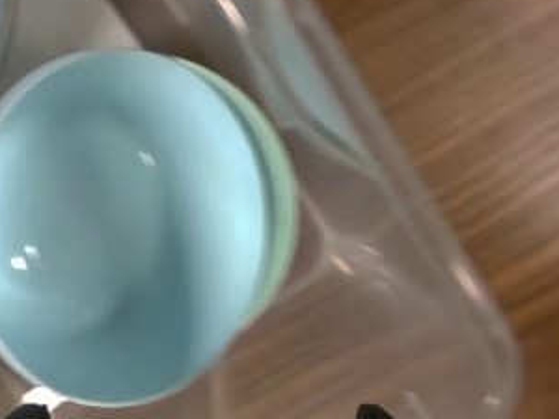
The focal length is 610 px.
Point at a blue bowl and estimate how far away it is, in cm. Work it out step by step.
Position in the image: (112, 229)
Endpoints: (113, 53), (113, 405)
Apparent size = 405 - 53 = 352 px
Real size ≈ 12.8 cm
Distance from the camera = focal length · real size / apparent size = 610 · 12.8 / 352 = 22.2 cm
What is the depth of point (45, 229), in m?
0.231
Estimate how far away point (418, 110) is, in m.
0.282
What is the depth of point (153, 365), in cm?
23.0
